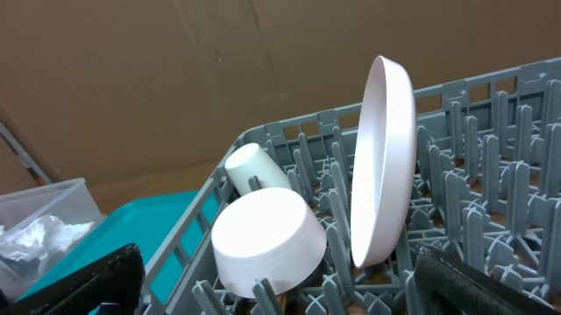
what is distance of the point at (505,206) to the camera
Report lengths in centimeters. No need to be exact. Approximately 29 centimeters.
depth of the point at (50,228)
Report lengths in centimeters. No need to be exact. Approximately 52 centimeters.
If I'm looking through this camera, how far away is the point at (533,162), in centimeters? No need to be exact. Approximately 34 centimeters.
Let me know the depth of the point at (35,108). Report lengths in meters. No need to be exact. Approximately 0.77 meters.
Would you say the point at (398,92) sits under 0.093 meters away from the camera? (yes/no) No.
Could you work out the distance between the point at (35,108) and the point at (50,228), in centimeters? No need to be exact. Approximately 44 centimeters.
